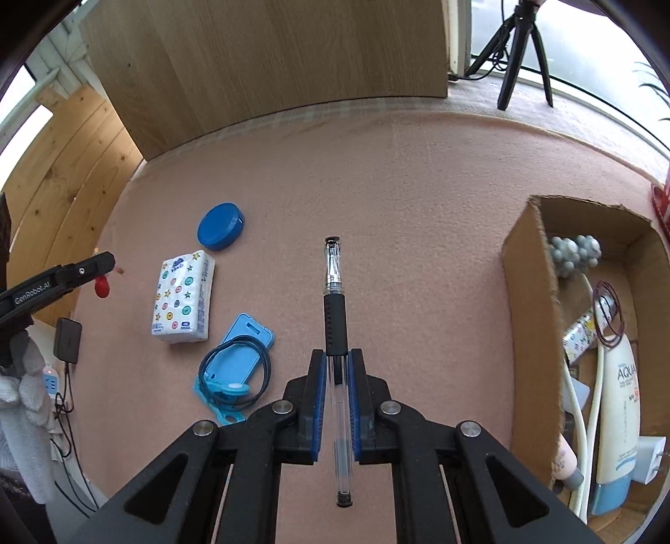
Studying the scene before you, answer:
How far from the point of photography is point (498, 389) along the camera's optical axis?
13.9 centimetres

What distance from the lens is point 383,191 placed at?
0.212m

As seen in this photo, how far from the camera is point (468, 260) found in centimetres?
17.5

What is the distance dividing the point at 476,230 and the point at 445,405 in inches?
5.32

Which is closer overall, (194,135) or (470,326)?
(470,326)

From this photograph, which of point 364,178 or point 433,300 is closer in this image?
point 433,300

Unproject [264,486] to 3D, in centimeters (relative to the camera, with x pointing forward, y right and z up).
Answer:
(4.5, -1.7, -4.5)

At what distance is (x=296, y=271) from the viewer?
0.657 feet

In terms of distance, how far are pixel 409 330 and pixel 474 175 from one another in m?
0.161

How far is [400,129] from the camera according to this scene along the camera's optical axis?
0.785ft

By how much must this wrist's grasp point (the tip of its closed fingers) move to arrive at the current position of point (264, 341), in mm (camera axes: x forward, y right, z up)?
(50, -53, -1)

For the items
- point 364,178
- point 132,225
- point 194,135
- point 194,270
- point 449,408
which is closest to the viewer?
point 449,408

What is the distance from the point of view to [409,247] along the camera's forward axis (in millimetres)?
188

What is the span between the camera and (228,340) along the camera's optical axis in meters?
0.178

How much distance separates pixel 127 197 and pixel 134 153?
13.4 cm

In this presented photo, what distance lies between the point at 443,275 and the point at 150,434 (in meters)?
0.301

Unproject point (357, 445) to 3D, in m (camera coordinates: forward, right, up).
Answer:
(0.065, 0.006, -0.045)

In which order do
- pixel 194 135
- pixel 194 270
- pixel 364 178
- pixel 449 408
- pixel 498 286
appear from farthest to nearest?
pixel 194 135 > pixel 364 178 > pixel 194 270 > pixel 498 286 > pixel 449 408

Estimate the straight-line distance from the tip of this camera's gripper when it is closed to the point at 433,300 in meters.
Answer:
0.083

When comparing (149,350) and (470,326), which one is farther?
(149,350)

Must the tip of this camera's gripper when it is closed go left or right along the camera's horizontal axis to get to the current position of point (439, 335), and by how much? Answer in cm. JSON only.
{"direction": "right", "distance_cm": 6.8}

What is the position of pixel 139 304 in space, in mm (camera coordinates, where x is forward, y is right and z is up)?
(230, -224, -17)

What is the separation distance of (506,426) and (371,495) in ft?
0.335

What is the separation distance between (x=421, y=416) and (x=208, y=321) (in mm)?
184

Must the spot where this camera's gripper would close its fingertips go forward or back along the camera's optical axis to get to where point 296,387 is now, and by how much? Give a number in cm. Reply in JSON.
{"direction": "back", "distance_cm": 4.0}

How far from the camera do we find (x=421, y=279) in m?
0.178

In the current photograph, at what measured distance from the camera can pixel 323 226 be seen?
0.211m
